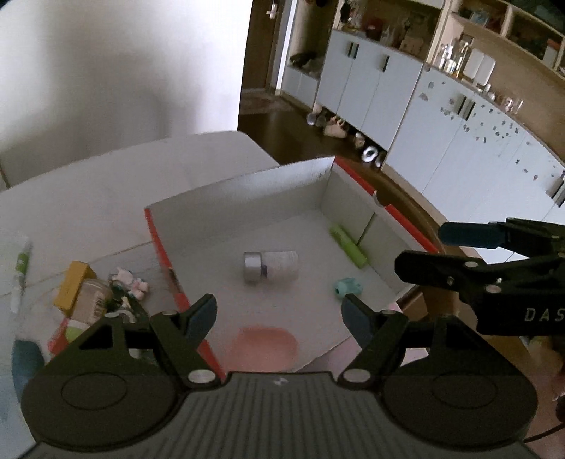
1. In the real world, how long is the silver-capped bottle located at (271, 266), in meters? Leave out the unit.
0.065
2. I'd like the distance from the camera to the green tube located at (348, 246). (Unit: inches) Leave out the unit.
14.8
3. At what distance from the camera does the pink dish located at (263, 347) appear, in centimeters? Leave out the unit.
27.5
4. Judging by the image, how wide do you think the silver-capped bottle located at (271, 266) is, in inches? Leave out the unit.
1.5
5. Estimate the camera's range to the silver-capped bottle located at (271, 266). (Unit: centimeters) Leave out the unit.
30.3
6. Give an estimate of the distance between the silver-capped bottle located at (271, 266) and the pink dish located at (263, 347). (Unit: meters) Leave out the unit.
0.094
